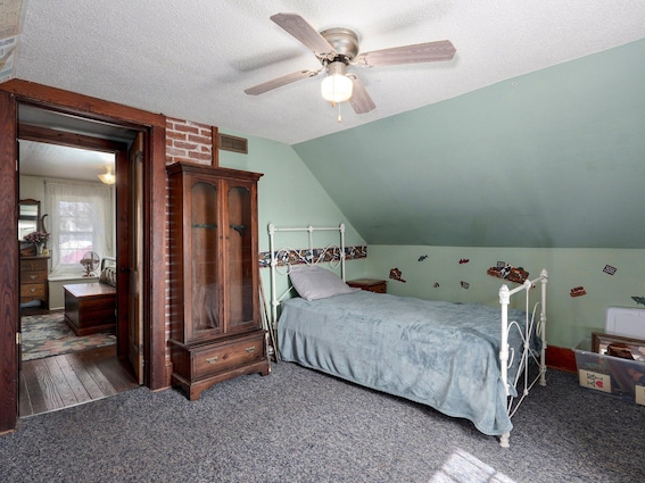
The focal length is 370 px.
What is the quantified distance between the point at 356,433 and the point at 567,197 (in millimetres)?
2471

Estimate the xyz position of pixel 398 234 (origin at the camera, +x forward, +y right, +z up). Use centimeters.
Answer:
(452, 93, 8)

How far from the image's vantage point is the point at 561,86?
2332mm

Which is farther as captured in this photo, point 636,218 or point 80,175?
point 80,175

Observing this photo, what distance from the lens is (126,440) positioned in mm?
2213

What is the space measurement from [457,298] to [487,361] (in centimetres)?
198

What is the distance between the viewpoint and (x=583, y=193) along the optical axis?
116 inches

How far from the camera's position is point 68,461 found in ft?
6.57

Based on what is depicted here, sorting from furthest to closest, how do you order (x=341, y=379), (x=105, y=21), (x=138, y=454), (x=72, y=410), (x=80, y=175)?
(x=80, y=175), (x=341, y=379), (x=72, y=410), (x=138, y=454), (x=105, y=21)

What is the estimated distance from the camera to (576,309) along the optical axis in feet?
11.3

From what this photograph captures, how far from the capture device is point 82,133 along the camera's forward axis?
132 inches

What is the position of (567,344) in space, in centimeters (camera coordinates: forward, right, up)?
(348, 228, -97)

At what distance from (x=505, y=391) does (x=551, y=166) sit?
173 centimetres

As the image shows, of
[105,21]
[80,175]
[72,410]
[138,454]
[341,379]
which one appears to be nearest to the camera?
[105,21]

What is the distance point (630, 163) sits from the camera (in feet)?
8.47

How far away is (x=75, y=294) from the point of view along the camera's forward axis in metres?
4.58

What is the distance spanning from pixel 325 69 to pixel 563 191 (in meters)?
2.26

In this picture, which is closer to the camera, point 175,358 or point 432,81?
point 432,81

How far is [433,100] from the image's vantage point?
276 cm

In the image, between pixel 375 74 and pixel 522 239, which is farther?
pixel 522 239

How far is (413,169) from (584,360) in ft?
6.93

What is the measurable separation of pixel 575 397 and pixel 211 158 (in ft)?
11.7

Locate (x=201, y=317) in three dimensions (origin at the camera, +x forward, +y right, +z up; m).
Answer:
(2.97, -0.99, -0.62)
